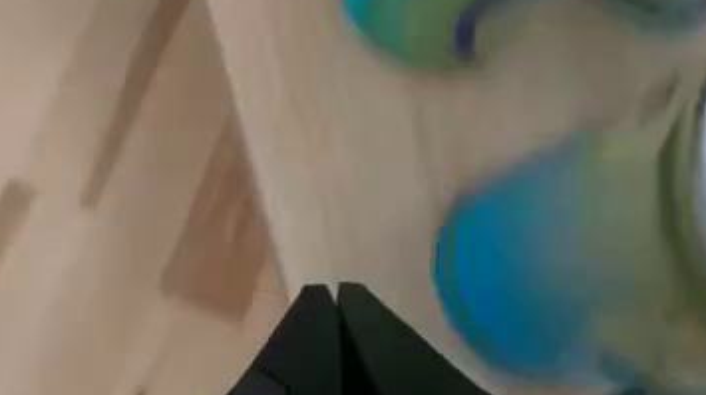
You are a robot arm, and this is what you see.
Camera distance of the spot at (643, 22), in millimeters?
230 mm.

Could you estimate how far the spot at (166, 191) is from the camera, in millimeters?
323 mm.

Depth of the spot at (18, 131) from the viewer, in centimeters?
30.8 cm.

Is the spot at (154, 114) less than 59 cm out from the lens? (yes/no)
Yes.

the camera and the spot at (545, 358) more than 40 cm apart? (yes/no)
No.

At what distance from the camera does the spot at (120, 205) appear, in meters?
0.314 m.

